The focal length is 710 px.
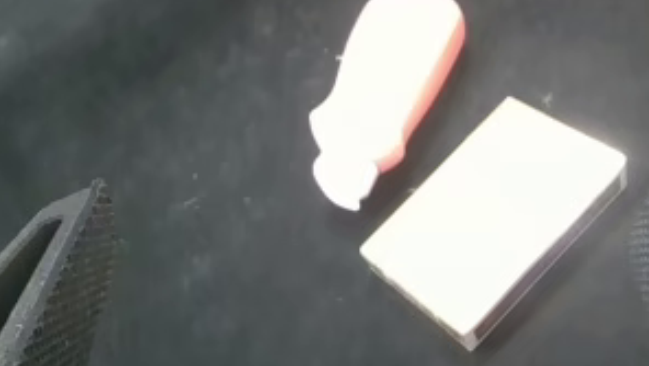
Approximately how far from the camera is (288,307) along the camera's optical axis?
31.9 cm

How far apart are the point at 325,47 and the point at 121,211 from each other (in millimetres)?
145

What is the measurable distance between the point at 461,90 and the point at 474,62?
1.8cm

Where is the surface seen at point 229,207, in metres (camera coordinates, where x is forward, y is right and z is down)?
(0.366, -0.049, 0.013)

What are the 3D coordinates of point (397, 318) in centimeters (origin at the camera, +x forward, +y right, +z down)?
(29.6, 3.1, 5.7)

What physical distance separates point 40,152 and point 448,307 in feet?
0.958

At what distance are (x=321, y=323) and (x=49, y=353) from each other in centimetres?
22.0

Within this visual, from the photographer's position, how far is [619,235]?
11.03 inches

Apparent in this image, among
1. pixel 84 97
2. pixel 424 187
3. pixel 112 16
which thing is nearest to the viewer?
pixel 424 187

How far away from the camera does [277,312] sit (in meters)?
0.321

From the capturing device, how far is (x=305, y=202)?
0.349 metres

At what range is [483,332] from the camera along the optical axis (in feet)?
0.901

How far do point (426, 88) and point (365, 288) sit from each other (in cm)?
9.9

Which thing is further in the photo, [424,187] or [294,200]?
[294,200]

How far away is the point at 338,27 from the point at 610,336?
0.228m

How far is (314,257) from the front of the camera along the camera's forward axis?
1.079ft

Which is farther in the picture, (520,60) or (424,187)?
(520,60)

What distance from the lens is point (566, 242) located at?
0.282 meters

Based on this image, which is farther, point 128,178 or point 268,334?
point 128,178

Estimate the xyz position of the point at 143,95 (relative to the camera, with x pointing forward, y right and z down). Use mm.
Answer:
(439, -110, -53)

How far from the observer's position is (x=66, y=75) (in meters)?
0.479

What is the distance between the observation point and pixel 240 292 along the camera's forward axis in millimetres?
334

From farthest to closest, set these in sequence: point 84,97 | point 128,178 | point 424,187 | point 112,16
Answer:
point 112,16 → point 84,97 → point 128,178 → point 424,187
